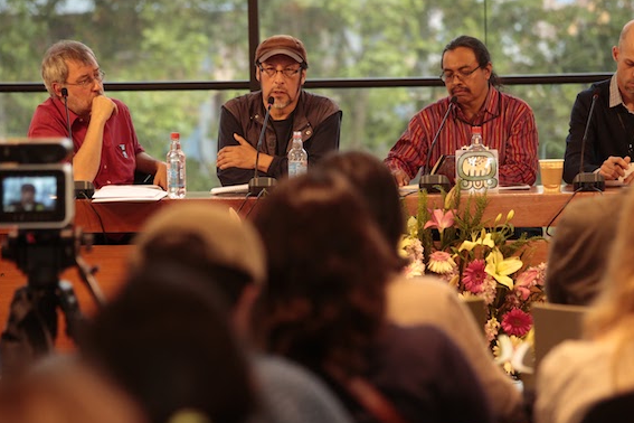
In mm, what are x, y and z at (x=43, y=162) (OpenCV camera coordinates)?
(-603, -107, 4152)

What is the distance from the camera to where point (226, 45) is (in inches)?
409

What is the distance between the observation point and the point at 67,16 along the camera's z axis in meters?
10.4

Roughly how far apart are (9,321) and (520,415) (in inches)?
42.3

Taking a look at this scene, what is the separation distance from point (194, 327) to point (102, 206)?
513 centimetres

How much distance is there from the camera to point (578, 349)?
2.94 meters

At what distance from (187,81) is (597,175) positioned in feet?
13.2

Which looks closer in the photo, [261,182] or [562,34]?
[261,182]

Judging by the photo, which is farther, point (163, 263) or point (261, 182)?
point (261, 182)

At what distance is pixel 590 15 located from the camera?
1031cm

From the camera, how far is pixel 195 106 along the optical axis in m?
10.5

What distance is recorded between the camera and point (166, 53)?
10.4 meters

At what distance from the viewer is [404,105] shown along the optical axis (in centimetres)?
1040

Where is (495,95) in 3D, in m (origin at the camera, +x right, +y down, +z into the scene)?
(0.77, -0.50, 8.16)

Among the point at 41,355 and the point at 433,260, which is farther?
the point at 433,260

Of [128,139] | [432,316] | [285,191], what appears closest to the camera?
[285,191]

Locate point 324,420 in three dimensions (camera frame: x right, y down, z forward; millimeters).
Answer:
(9, 249, 2249)

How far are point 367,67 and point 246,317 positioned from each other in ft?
25.8

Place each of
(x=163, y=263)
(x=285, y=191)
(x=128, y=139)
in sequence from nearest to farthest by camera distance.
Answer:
(x=163, y=263) < (x=285, y=191) < (x=128, y=139)

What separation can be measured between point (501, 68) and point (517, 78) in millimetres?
107

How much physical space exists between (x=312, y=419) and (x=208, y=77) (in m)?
8.26

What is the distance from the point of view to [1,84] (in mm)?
10421

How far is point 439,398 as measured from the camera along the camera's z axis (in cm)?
289
